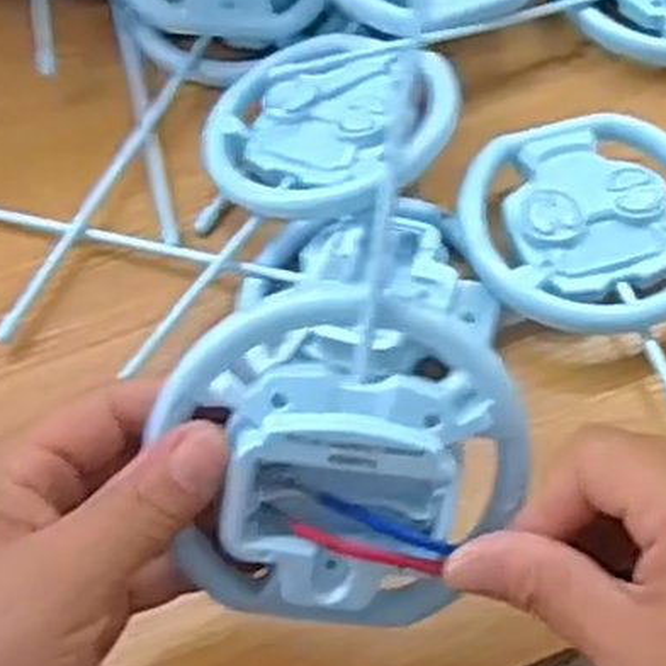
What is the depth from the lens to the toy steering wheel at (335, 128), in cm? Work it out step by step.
Edge pixels: (209, 180), (453, 68)
True size across the line of sight ≈ 11.2 cm
Apparent size = √((453 - 209)² + (180 - 68)²) = 268 px
Focal length ≈ 1120 px
Depth = focal length × true size / apparent size = 1120 × 11.2 / 268 = 46.8 cm
